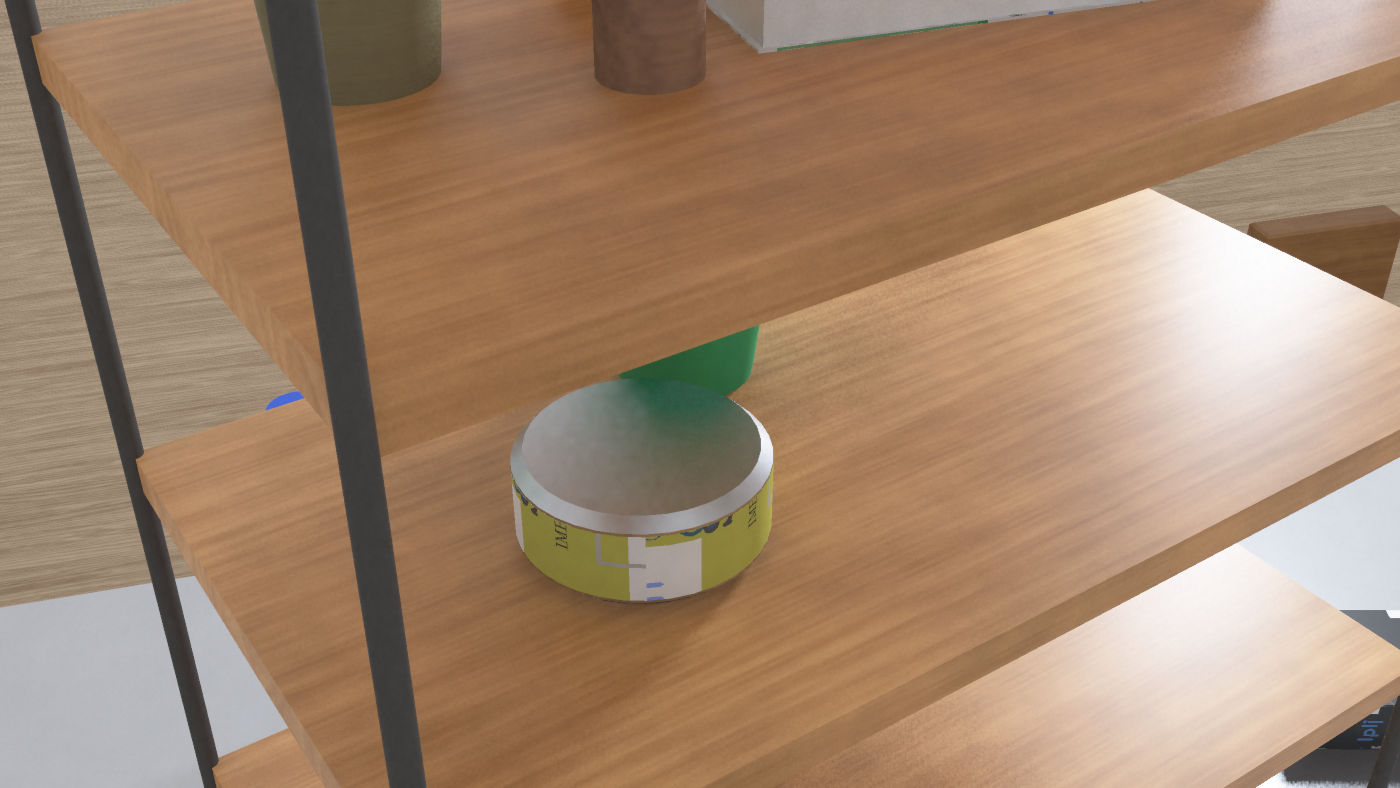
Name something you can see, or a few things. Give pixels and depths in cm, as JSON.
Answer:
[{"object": "can", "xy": [642, 490], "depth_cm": 47.3}]

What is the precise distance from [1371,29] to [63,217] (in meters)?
0.413

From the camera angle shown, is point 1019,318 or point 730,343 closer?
point 730,343

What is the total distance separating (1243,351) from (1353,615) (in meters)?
0.385

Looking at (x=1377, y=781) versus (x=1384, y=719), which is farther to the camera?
(x=1384, y=719)

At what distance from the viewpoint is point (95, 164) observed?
333.3cm

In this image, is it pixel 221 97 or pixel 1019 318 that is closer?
pixel 221 97

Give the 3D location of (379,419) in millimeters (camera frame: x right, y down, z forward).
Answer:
(-63, 5, 301)

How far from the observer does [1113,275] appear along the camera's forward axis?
2.167ft

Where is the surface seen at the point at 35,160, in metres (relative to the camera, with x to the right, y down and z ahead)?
(-1.448, -0.509, 3.350)

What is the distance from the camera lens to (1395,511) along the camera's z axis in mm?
1060

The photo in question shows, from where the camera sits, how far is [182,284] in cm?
288.7

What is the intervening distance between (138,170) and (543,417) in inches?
6.32

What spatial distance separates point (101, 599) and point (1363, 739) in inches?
30.27

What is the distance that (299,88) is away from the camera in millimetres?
256

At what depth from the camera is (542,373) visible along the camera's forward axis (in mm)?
319

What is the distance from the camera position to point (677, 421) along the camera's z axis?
0.505 metres

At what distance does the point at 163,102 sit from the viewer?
1.374 feet
